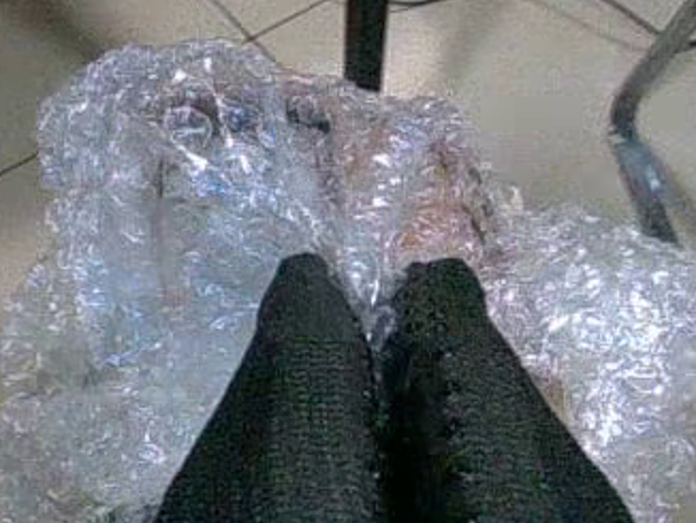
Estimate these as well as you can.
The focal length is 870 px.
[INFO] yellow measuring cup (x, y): Not in this picture.
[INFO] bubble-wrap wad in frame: 1.
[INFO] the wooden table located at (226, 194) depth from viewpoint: Not in the image.
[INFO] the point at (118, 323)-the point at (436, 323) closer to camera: The point at (436, 323).
